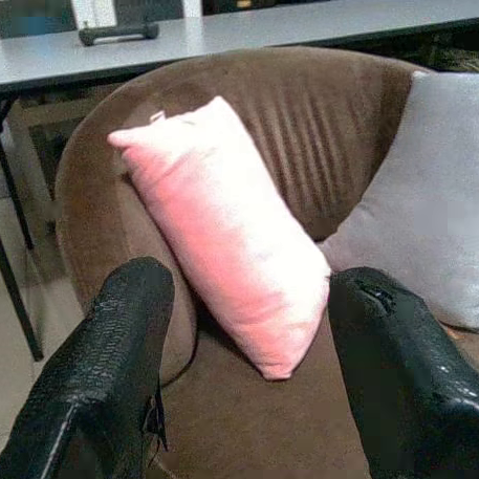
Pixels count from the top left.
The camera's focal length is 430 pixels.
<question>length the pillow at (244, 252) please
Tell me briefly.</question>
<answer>Roughly 39.4 centimetres.</answer>
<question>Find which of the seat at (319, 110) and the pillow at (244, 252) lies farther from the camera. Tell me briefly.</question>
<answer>The seat lies farther out.</answer>
